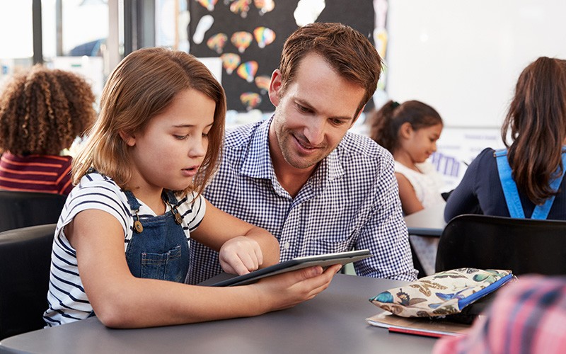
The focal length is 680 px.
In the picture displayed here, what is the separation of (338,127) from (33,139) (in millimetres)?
1460

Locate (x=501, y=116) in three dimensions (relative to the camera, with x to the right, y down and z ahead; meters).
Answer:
(1.39, -0.38, 4.30)

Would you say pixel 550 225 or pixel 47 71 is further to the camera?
pixel 47 71

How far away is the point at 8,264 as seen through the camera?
1.20 meters

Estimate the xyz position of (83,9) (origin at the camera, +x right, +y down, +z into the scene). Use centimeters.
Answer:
(-145, -121, 491)

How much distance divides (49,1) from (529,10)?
3.21 m

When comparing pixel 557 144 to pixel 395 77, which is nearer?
pixel 557 144

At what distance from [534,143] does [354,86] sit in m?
0.83

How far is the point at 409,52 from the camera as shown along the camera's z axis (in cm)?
454

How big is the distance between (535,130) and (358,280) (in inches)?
42.9

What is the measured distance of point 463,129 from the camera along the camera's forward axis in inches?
175

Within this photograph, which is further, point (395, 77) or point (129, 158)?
point (395, 77)

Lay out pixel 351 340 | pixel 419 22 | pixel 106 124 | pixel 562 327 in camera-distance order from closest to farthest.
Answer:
pixel 562 327 < pixel 351 340 < pixel 106 124 < pixel 419 22

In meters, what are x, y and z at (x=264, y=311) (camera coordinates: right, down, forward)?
(-0.03, 0.20, 1.03)

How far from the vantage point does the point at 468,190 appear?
7.26 ft

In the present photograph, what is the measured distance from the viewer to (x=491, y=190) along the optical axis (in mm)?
2131

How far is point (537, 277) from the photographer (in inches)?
13.0

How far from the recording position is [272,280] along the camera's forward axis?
1049 millimetres

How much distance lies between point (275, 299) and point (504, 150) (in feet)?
4.45

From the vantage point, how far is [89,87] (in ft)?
9.28

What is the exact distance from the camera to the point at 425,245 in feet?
7.85

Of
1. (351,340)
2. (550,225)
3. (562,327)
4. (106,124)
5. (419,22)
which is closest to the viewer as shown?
(562,327)

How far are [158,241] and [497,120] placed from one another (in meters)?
3.50
